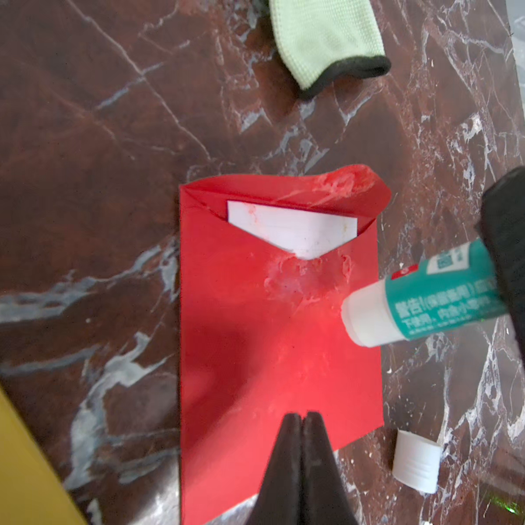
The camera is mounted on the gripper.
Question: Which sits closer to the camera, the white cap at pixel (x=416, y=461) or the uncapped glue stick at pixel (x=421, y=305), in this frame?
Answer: The uncapped glue stick is the nearer one.

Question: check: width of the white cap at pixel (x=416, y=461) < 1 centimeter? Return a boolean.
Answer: False

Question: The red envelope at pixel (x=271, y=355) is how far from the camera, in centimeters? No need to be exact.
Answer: Looks like 12 centimeters.

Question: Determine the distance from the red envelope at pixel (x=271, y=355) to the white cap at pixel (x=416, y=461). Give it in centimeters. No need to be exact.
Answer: The distance is about 11 centimeters.

